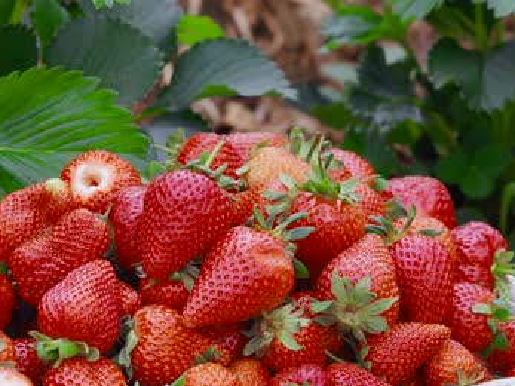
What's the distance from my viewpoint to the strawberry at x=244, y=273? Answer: Around 0.48 m
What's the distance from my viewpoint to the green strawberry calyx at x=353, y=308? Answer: Around 0.49 m
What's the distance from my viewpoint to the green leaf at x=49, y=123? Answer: Around 0.61 m
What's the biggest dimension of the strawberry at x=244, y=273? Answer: Around 0.05 m
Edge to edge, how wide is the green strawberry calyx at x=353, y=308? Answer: Around 0.02 m
